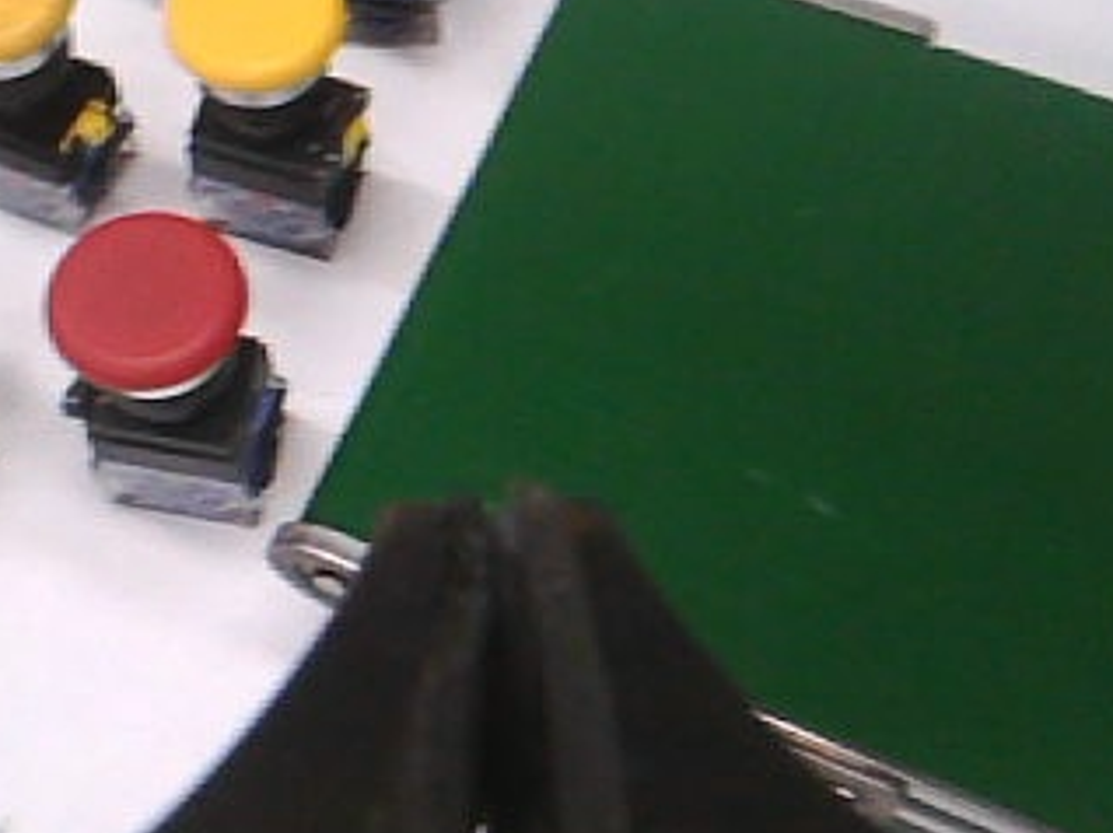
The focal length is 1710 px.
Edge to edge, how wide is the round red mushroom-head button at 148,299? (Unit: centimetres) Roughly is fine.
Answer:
4 cm
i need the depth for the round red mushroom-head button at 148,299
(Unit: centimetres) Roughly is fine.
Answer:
32 cm
